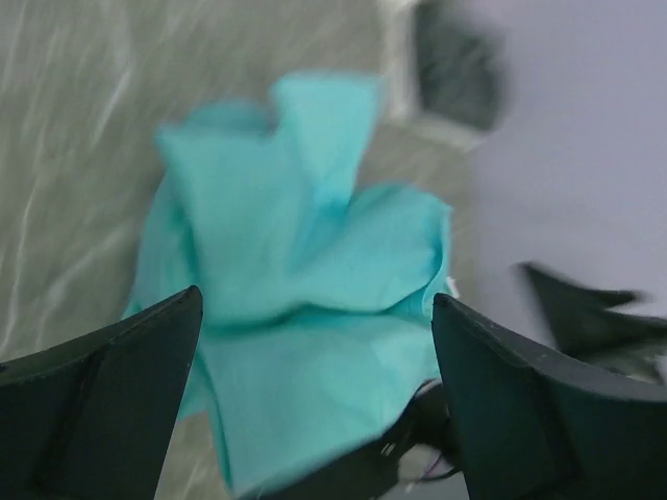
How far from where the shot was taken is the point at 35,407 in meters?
0.067

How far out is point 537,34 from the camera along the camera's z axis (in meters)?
0.715

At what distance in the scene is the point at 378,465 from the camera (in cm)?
59.5

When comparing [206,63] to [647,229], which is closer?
[206,63]

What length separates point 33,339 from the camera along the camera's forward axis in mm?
309

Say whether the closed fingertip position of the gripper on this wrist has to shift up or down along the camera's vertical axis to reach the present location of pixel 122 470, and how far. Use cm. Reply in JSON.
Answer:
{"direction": "down", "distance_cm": 3.3}

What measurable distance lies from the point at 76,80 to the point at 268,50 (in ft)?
0.650

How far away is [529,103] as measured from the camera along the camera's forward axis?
739 mm

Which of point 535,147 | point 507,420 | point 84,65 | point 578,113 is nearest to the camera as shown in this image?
point 507,420

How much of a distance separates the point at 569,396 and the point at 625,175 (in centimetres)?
75.0

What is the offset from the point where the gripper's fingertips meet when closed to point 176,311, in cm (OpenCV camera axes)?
(-4.2, 0.1, -2.3)

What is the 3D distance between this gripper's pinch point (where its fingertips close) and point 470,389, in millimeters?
63

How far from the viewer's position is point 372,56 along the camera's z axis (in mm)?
554

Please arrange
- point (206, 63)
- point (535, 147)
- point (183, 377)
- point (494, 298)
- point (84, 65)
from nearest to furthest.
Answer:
point (183, 377) → point (84, 65) → point (206, 63) → point (535, 147) → point (494, 298)

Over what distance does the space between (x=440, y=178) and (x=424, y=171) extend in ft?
0.153

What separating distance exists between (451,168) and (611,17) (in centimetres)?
33.1

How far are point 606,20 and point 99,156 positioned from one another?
0.757 m

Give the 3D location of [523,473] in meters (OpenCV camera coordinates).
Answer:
(0.037, 0.043, 0.078)

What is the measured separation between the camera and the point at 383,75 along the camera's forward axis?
571mm

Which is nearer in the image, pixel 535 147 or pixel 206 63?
pixel 206 63

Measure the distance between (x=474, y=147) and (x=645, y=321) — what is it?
510 millimetres

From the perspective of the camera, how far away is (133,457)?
0.100m

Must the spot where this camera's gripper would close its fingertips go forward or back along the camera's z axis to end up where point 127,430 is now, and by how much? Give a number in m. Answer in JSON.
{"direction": "back", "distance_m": 0.052}

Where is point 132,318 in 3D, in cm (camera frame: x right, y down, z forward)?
(-5.5, 1.8, 11.2)

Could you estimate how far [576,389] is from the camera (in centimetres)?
6.5

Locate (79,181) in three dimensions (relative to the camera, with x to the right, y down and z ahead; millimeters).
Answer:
(-203, -57, 325)
